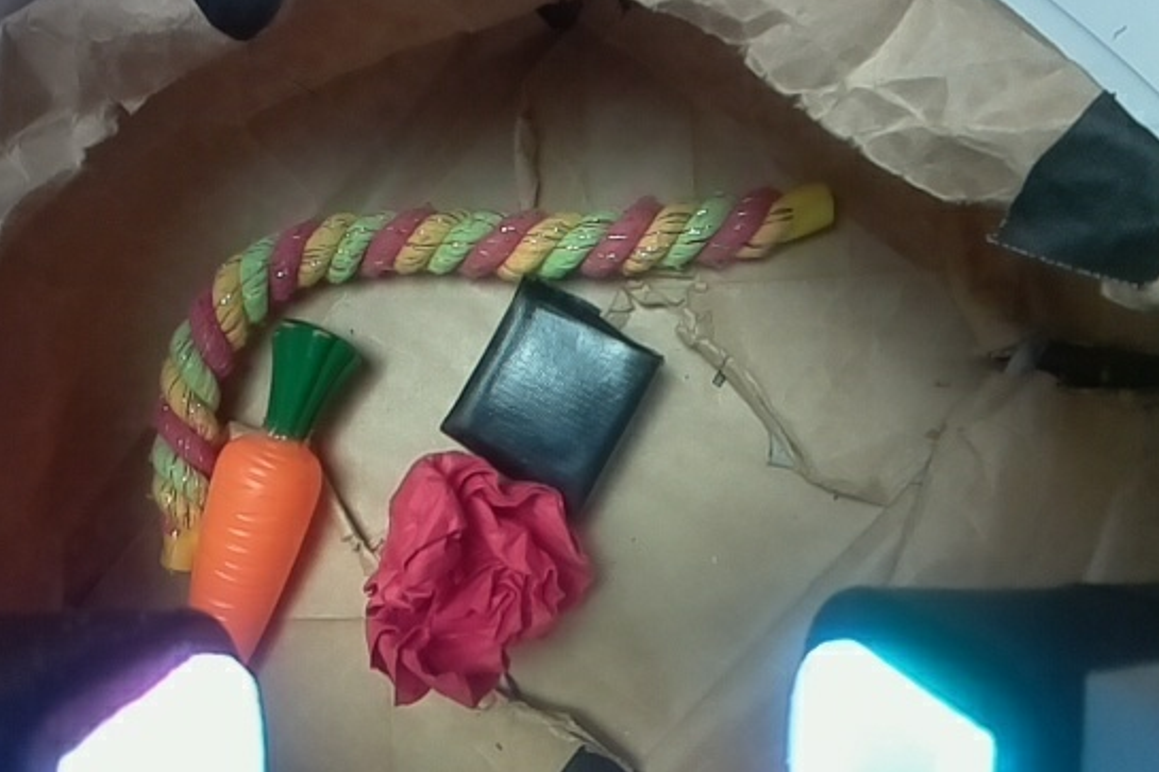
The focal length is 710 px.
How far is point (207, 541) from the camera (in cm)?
19.2
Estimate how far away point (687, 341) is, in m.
0.19
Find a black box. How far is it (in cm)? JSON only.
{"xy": [553, 388], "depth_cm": 17.8}
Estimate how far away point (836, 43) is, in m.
0.09
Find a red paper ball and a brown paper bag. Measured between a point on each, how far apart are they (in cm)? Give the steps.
Red paper ball: at (475, 575), depth ≈ 16.4 cm
Brown paper bag: at (872, 60), depth ≈ 9.2 cm
Offset in the image plane ≈ 10.3 cm
Depth offset = 16.4 - 9.2 = 7.2 cm
Straight-line distance = sqrt(offset in the image plane^2 + depth offset^2) = sqrt(10.3^2 + 7.2^2) = 12.6 cm
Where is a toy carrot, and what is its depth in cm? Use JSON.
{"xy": [254, 517], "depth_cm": 18.9}
